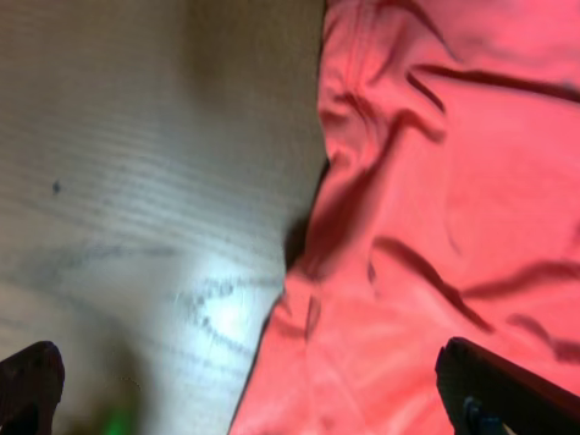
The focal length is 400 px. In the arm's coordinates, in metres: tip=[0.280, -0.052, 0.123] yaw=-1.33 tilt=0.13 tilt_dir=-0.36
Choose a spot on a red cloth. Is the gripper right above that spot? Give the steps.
Red cloth: at (474, 230)
Spot straight below the gripper: (232, 197)
Error right in the picture ≈ 0.137 m
Error up in the picture ≈ -0.017 m
Picture right, in the arm's axes = (cos(yaw), sin(yaw)) = (cos(-1.33), sin(-1.33)) = (0.238, -0.971)
Picture up, in the arm's axes = (-sin(yaw), cos(yaw)) = (0.971, 0.238)
Move = error right × picture right + error up × picture up = 0.137 × (0.238, -0.971) + (-0.017) × (0.971, 0.238) = (0.016, -0.137) m
Target = tip + move = (0.280, -0.052) + (0.016, -0.137) = (0.296, -0.189) m
Distance to move = √(0.016² + (-0.137)²) = 0.138 m
Lined up (within 0.02 m)? 0.138 ≥ 0.02, so no
